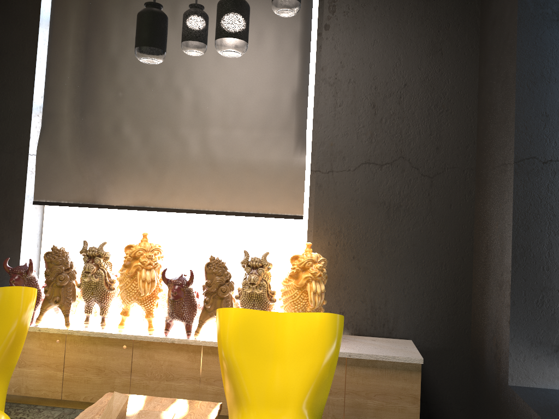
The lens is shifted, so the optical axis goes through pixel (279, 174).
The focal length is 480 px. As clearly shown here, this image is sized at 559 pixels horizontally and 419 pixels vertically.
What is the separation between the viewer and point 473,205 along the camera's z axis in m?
3.35

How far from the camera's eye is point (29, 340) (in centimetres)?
318

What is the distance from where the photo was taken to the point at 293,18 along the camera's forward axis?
149 inches

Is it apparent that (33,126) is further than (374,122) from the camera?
Yes

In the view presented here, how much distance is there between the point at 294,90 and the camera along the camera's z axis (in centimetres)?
374

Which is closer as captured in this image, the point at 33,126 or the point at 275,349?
the point at 275,349

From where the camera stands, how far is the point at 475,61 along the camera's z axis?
11.2ft

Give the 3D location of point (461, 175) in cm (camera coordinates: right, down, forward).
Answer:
(127, 1, 337)

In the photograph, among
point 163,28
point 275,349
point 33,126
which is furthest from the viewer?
point 33,126

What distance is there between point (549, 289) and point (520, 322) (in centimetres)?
24

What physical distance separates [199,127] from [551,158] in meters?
2.43

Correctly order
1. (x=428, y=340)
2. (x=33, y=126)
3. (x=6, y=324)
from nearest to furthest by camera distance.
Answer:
(x=6, y=324) → (x=428, y=340) → (x=33, y=126)

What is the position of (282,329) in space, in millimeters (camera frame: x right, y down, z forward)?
(15, 774, 2405)

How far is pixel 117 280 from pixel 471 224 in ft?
7.92

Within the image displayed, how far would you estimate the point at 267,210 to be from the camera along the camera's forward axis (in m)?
3.70

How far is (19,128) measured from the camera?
393 centimetres

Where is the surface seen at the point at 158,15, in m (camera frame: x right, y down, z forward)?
(-0.48, -0.62, 1.89)

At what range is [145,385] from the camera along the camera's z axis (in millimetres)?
3089

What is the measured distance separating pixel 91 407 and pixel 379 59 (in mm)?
2824

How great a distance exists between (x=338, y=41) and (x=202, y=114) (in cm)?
118

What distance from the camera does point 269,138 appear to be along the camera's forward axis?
3735 millimetres

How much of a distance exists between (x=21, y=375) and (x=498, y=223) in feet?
10.5

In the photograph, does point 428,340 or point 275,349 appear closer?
point 275,349
